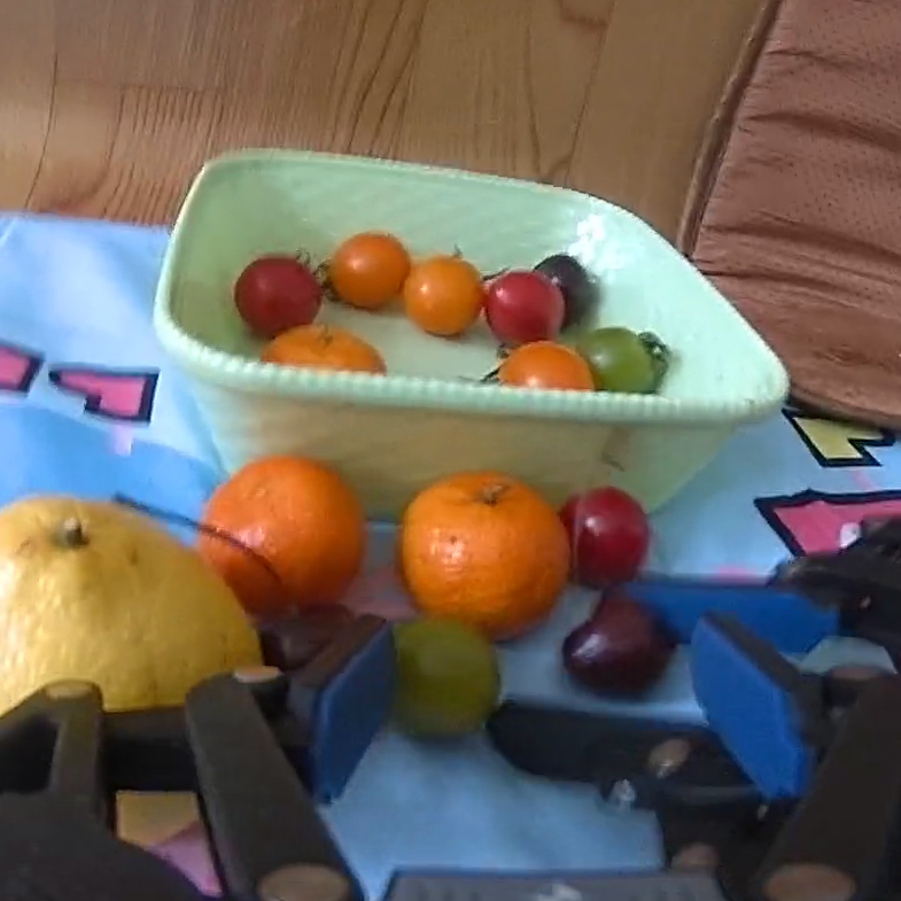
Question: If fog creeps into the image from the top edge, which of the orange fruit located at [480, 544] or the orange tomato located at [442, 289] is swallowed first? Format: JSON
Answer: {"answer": "the orange tomato"}

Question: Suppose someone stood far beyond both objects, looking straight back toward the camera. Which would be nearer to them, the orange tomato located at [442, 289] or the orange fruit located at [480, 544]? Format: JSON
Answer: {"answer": "the orange tomato"}

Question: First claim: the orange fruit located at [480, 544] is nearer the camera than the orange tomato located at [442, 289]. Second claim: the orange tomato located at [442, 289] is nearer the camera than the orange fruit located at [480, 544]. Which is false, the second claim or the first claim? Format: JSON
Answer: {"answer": "the second claim"}

